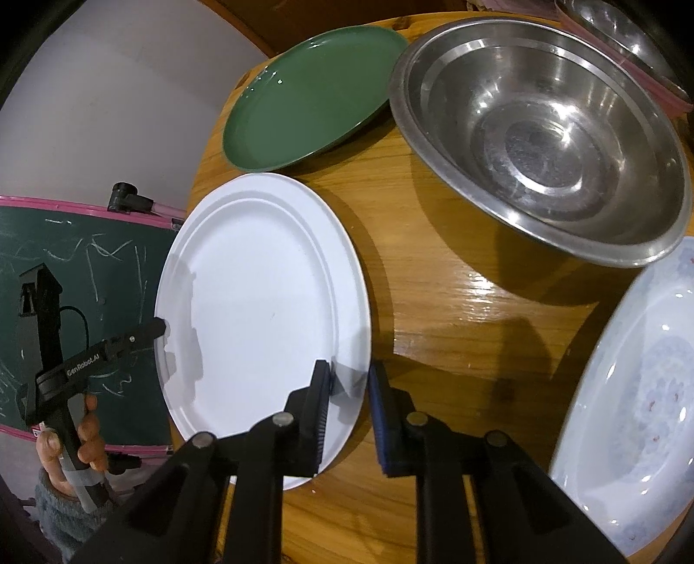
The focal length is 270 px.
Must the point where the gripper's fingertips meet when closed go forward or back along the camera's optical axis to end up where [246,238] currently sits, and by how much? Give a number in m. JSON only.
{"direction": "forward", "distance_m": 0.038}

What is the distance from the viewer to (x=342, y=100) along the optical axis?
15.2 centimetres

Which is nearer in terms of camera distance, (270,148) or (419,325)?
(419,325)

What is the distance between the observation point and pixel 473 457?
0.061m

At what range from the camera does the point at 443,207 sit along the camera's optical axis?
124 mm

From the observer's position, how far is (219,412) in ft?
0.566

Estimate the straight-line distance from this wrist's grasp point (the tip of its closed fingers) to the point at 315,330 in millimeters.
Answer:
28

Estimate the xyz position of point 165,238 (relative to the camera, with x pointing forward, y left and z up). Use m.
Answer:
(0.427, 0.363, 0.119)

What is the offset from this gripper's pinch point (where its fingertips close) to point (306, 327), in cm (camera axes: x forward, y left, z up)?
(1.1, 2.4, 2.1)

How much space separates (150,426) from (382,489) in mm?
558

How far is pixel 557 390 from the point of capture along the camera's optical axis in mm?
90

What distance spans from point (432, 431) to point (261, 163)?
0.649ft

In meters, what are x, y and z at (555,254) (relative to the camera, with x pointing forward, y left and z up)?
(0.097, -0.099, 0.021)

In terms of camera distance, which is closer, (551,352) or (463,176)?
(463,176)

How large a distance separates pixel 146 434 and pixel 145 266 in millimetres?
362

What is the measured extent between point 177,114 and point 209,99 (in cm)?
16.5

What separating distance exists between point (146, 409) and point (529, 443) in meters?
0.624

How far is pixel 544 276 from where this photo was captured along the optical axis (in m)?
0.099

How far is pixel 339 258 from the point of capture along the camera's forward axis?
0.121 metres

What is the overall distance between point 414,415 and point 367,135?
0.159 metres

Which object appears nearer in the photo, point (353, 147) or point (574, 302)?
point (574, 302)

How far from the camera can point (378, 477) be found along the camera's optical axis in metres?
0.123

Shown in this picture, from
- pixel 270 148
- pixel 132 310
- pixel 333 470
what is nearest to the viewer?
pixel 333 470

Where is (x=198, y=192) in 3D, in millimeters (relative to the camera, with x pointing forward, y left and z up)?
(230, 157, 111)

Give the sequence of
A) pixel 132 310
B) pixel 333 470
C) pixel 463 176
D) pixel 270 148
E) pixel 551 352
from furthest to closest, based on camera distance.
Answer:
pixel 132 310
pixel 270 148
pixel 333 470
pixel 551 352
pixel 463 176

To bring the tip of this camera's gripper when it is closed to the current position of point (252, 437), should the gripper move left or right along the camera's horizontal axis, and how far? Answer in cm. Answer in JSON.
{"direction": "left", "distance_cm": 2.8}

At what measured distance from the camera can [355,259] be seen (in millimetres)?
120
